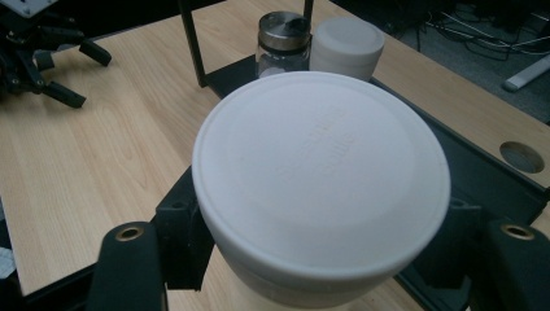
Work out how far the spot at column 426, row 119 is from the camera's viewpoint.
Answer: About 0.345 m.
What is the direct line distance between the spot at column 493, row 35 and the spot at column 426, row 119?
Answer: About 1.971 m.
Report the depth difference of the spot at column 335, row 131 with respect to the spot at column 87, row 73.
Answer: About -0.318 m.
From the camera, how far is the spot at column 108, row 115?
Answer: About 0.347 m.
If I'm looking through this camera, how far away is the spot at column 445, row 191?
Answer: About 0.068 m.
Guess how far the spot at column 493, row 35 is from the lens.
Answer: About 1.752 m.
